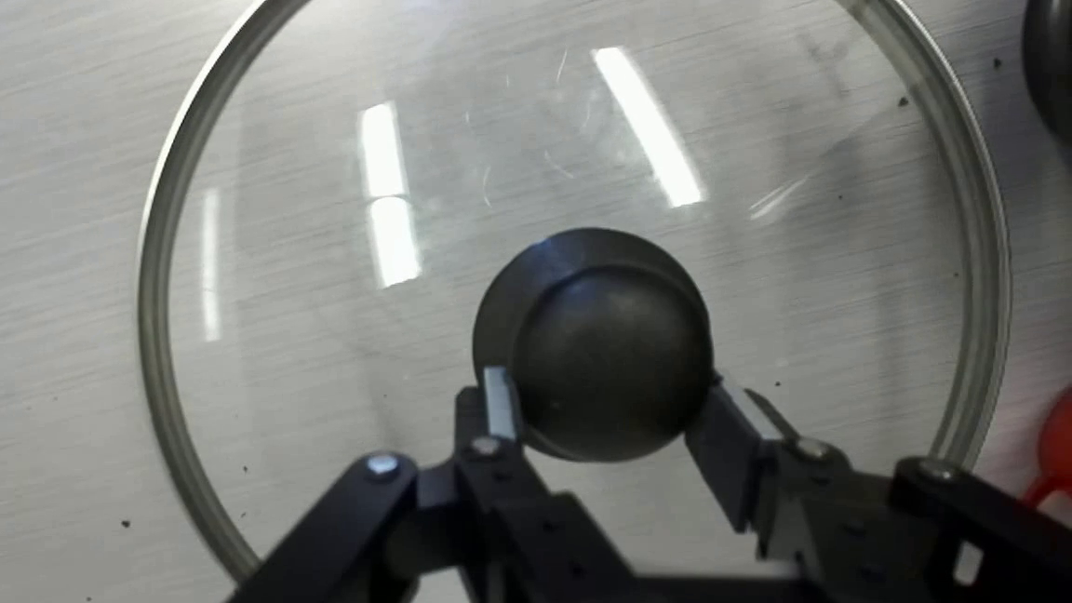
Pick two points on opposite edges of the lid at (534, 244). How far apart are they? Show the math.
Real size ≈ 24.5 cm
Edges: (139, 307), (992, 173)
Size in the image = √((992 - 139)² + (307 - 173)²) = 863 px
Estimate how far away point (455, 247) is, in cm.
31.9
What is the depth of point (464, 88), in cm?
29.6
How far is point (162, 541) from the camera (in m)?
0.38
